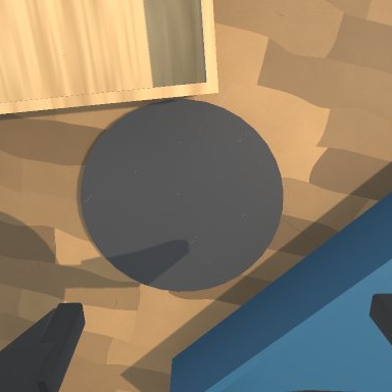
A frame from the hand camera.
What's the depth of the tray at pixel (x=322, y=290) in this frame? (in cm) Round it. It's roughly 16 centimetres from the lens.
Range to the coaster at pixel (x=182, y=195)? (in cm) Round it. 18 centimetres from the camera.
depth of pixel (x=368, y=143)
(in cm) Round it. Roughly 17 centimetres.
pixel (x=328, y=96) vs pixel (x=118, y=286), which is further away Pixel (x=118, y=286), I'd say.
